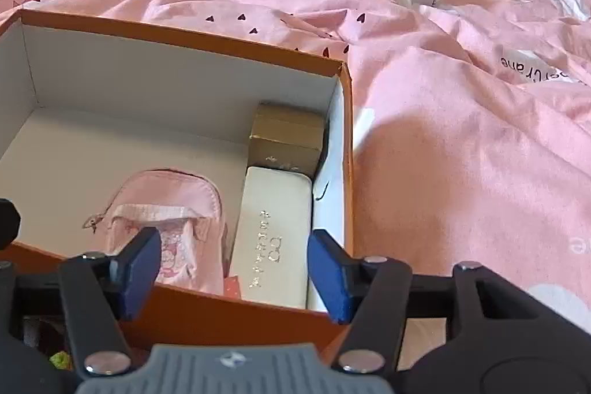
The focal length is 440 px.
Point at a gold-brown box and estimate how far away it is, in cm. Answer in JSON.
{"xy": [287, 133], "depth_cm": 35.5}
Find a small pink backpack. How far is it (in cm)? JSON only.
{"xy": [163, 208], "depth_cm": 28.2}
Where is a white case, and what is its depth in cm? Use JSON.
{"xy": [272, 231], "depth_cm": 32.2}
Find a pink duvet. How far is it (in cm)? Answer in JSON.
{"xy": [503, 150], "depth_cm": 30.9}
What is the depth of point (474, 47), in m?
0.54
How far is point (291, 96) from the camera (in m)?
0.37
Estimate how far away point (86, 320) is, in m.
0.07
